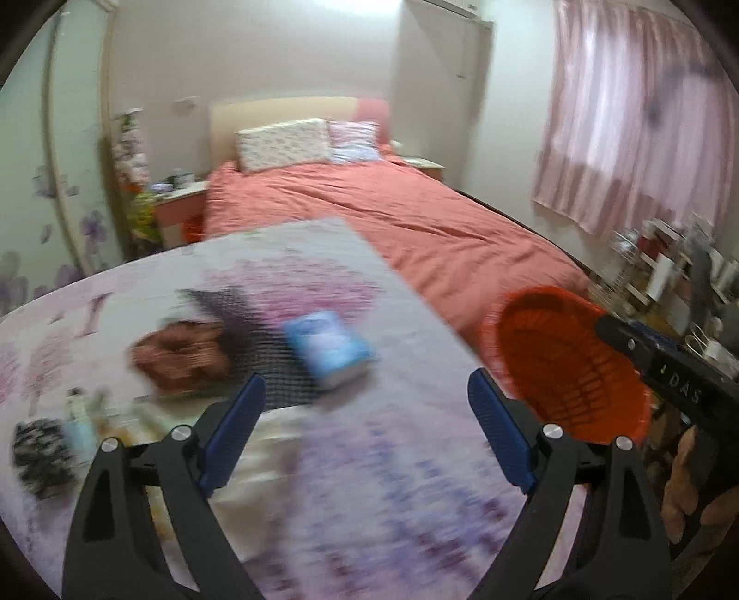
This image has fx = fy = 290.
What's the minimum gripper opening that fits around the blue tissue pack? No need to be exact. Approx. 2 inches.
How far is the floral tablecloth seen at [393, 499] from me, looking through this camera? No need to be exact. Approx. 6 inches.
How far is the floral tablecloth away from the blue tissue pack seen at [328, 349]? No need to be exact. Approx. 5 inches.
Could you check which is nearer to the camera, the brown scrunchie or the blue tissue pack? The brown scrunchie.
